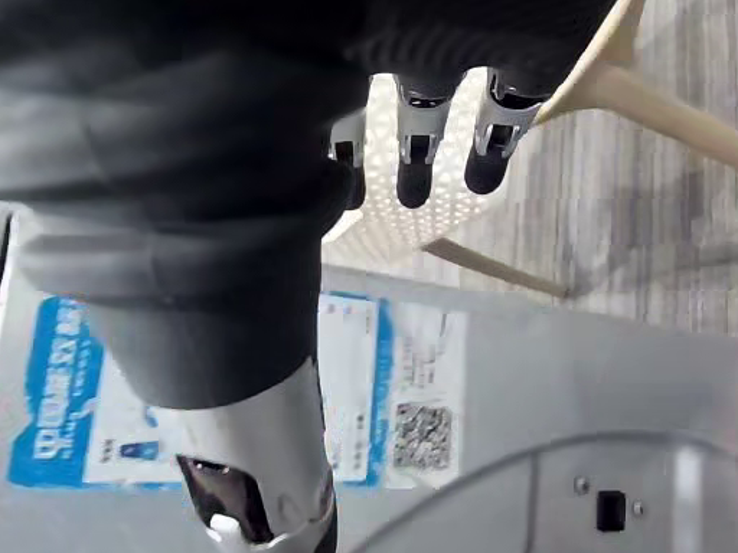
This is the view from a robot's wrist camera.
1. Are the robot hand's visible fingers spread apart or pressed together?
The visible fingers are spread apart, with gaps between them.
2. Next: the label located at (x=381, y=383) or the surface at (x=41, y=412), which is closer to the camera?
surface at (x=41, y=412)
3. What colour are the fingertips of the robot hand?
Black.
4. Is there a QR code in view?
Yes, there is.
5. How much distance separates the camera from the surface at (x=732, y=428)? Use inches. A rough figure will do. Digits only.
9
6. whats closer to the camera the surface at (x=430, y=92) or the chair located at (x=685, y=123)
surface at (x=430, y=92)
